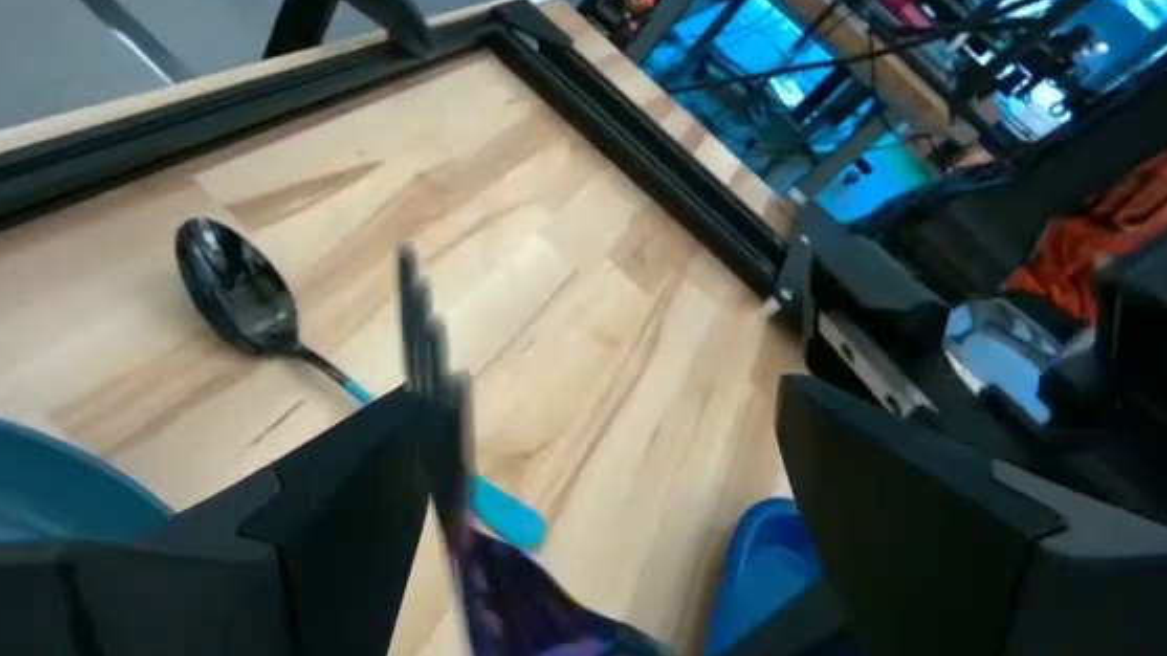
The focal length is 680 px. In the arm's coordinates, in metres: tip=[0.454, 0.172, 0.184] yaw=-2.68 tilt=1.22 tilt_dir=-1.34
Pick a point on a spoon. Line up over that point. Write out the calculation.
Spoon: at (239, 294)
Where the gripper would land: below the image
Gap right in the image: about -0.061 m
Gap up in the image: about 0.134 m
Image right, in the arm's axes = (cos(yaw), sin(yaw)) = (cos(-2.68), sin(-2.68)) = (-0.895, -0.445)
Image up, in the arm's axes = (-sin(yaw), cos(yaw)) = (0.445, -0.895)
Move = gap right * image right + gap up * image up = -0.061 * (-0.895, -0.445) + 0.134 * (0.445, -0.895) = (0.114, -0.093) m
Target = tip + move = (0.454, 0.172) + (0.114, -0.093) = (0.568, 0.079) m
Distance to move = sqrt(0.114^2 + (-0.093)^2) = 0.147 m
Already lined up (within 0.02 m)? 0.147 >= 0.02, so no
